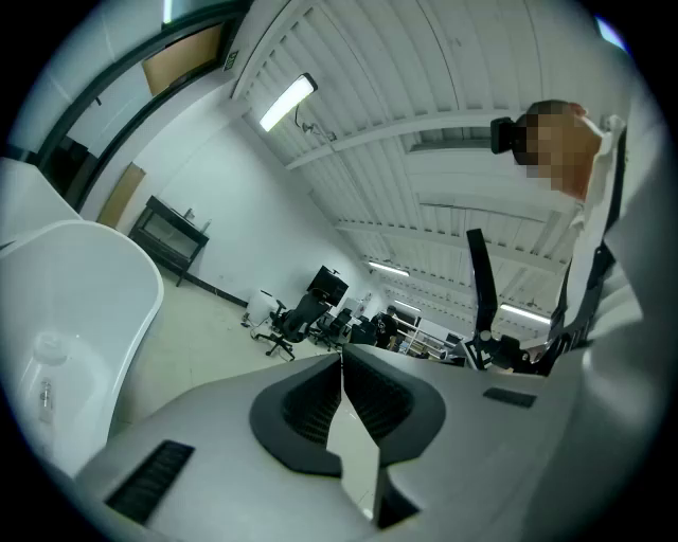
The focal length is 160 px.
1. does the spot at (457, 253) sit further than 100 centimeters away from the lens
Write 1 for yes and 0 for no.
1
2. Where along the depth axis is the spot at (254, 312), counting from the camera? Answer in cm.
259.2
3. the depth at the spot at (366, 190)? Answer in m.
2.517
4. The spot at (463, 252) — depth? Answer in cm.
241.5
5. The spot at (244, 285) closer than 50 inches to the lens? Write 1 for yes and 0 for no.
0
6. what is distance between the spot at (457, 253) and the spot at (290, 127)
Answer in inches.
140.1
